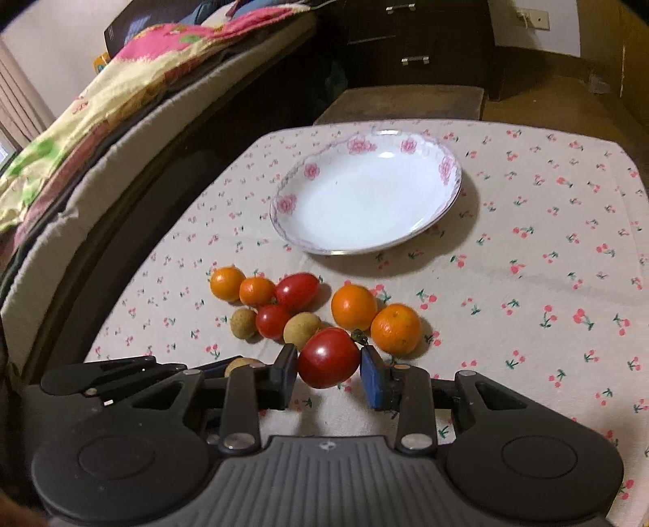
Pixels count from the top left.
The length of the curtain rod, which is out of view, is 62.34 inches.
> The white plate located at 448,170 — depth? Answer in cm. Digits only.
25.5
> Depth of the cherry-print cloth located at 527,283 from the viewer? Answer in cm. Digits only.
19.2
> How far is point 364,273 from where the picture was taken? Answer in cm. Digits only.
25.3
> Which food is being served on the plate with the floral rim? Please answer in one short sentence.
The plate is empty, so no food is being served on it.
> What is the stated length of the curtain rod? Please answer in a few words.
62.34 inches
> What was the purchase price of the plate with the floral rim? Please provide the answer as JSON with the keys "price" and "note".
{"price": null, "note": "The purchase price cannot be determined from the photo."}
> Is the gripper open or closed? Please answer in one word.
Open
